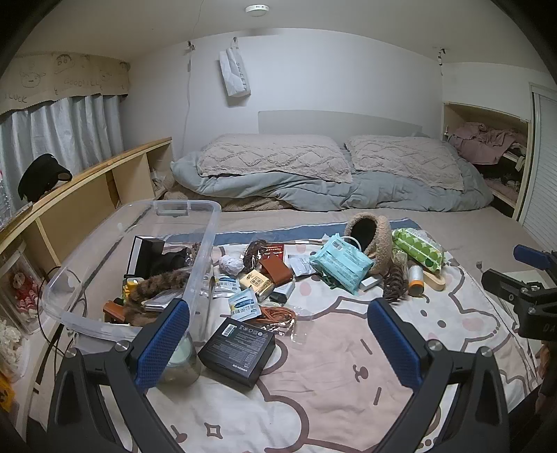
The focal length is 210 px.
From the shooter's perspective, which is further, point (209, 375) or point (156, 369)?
point (209, 375)

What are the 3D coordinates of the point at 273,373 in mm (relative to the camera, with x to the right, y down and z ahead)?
(-5, 229, 317)

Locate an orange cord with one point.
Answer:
(277, 314)

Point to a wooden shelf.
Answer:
(87,188)

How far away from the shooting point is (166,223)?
50.5 centimetres

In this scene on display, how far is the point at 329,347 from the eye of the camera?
13.90 inches

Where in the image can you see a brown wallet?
(277,272)

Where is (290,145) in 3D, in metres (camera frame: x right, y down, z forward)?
(0.063, -0.429, 0.910)

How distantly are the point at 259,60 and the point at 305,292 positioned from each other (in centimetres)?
123.1

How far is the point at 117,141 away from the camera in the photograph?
3.013 feet

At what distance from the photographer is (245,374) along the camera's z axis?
0.269 meters

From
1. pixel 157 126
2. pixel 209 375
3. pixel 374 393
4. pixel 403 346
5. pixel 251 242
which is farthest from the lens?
pixel 157 126

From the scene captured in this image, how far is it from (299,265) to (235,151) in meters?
0.622

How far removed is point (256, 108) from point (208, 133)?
0.323 meters

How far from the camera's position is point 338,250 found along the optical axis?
1.681ft

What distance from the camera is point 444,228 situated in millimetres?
680

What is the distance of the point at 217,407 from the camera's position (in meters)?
0.254

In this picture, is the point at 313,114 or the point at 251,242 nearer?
the point at 251,242

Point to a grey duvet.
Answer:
(383, 193)

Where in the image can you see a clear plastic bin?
[205,223]

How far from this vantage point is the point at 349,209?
864 mm

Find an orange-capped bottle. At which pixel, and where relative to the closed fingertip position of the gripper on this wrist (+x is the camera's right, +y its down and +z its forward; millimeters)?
(414, 277), offset (334, 57, 305)

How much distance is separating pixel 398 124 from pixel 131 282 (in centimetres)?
158.8
